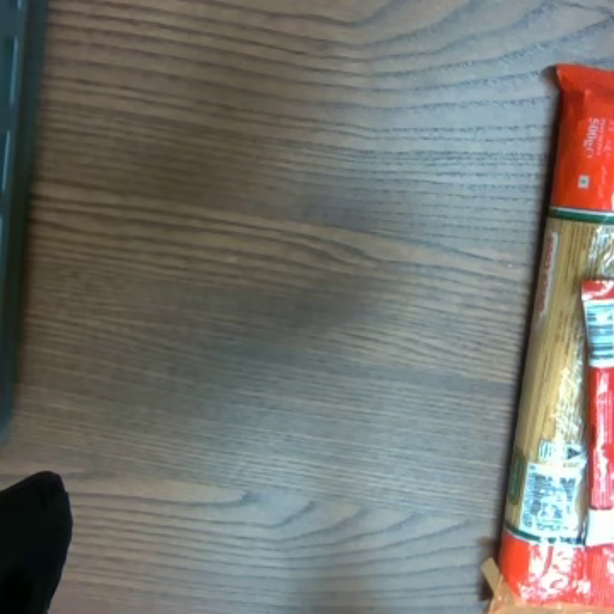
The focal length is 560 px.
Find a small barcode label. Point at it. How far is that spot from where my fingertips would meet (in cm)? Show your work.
Where the fingertips would meet: pixel (349, 504), depth ≈ 9.5 cm
Small barcode label: pixel (602, 309), depth ≈ 25.7 cm
Forward = object depth - fingertip depth = 25.7 - 9.5 = 16.2 cm
Right of the fingertips ≈ 11.7 cm
Down from the fingertips ≈ -3.3 cm
Distance = √(forward² + right² + down²) = √(16.2² + 11.7² + (-3.3)²) = 20.3 cm
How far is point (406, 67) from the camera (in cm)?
26.6
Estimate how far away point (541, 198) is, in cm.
28.4
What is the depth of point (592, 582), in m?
0.311
